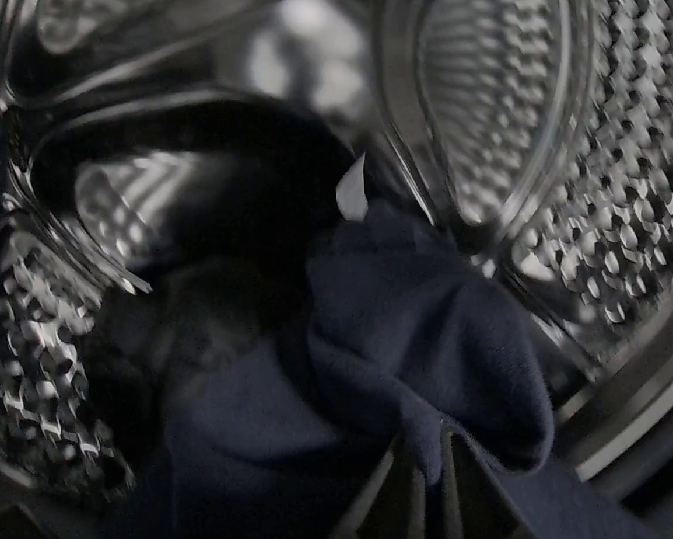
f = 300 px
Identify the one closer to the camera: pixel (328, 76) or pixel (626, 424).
pixel (626, 424)

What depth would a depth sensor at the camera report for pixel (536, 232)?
about 9.6 inches

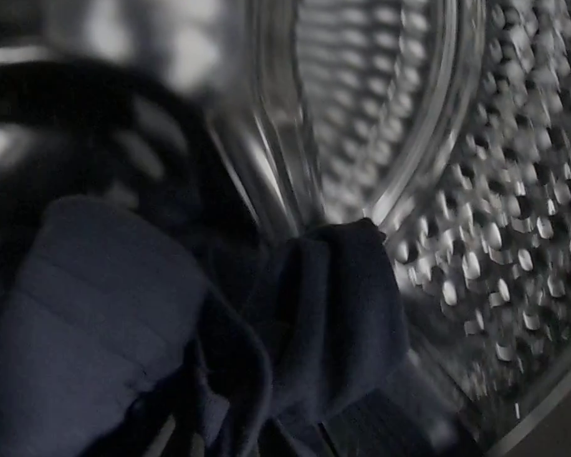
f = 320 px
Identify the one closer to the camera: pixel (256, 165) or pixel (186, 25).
pixel (186, 25)

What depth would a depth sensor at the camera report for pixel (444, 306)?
about 9.4 inches

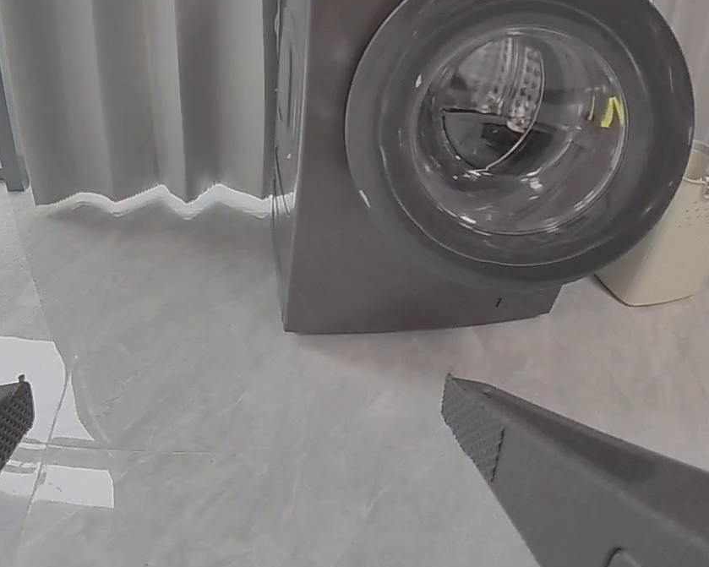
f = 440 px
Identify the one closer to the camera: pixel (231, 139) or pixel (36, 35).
pixel (36, 35)

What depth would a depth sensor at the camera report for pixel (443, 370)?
about 34.5 inches

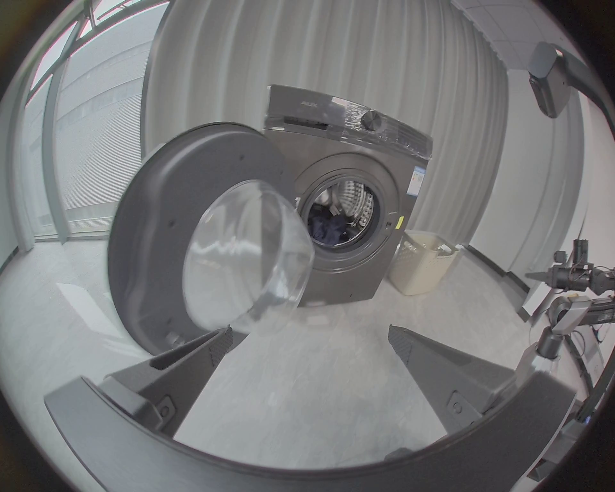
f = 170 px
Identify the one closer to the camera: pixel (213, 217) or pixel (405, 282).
pixel (213, 217)

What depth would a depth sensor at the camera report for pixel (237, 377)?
about 18.1 inches

